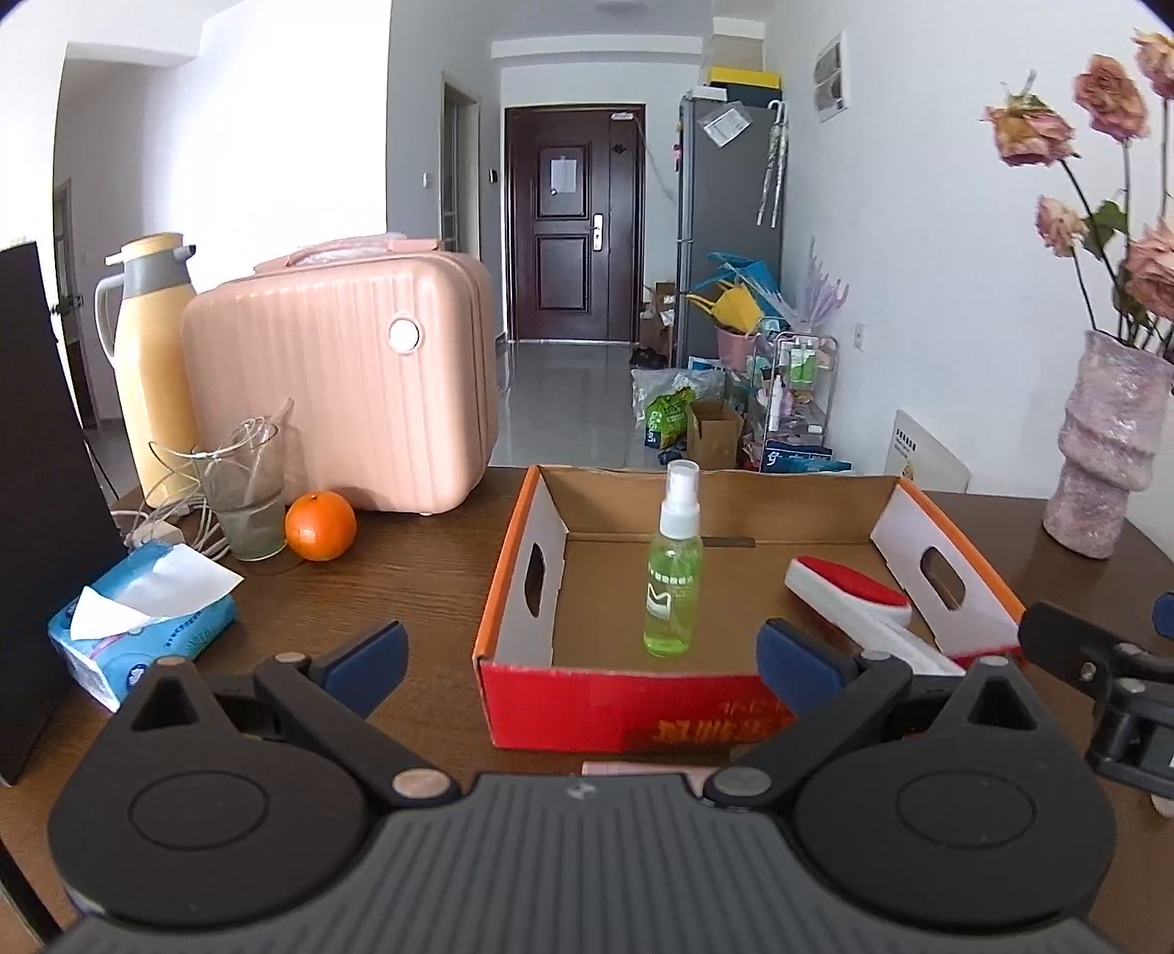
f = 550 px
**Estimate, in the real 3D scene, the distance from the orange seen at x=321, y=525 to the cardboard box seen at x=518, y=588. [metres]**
0.202 meters

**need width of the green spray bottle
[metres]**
0.032 meters

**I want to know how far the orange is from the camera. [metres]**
0.415 meters

